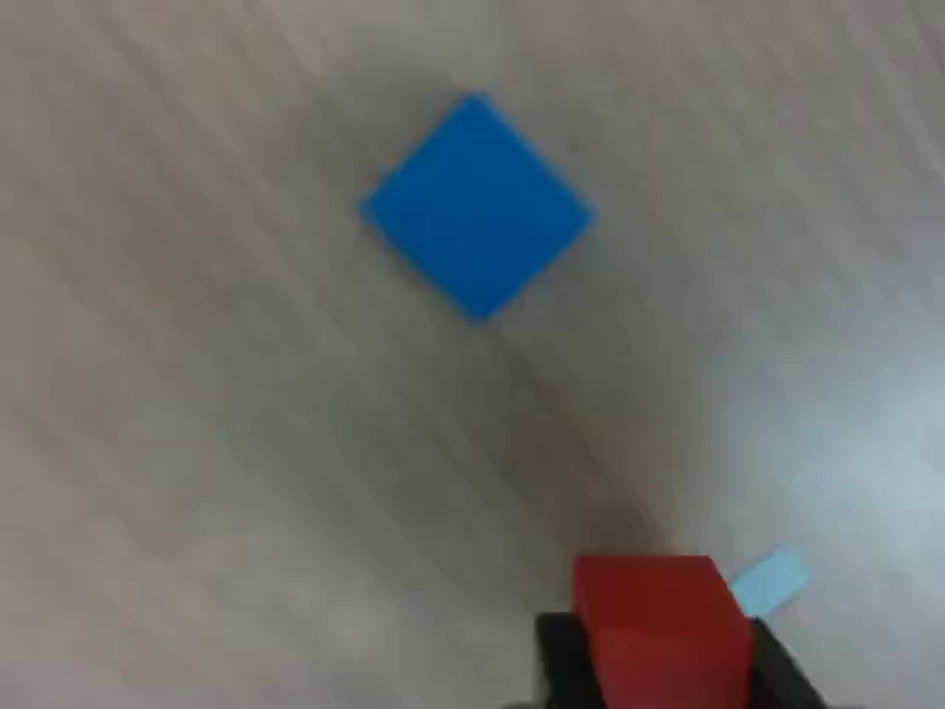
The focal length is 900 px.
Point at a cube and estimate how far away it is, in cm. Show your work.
Location: (474, 207)
Endpoints: (416, 148), (539, 271)
Span in the image = √((539 - 416)² + (271 - 148)²) = 174 px
True span ≈ 2.7 cm
Distance = focal length · true span / span in the image = 900 · 2.7 / 174 = 14.0 cm
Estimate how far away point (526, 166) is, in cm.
13.5
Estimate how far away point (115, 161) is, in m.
0.159
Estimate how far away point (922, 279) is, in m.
0.165
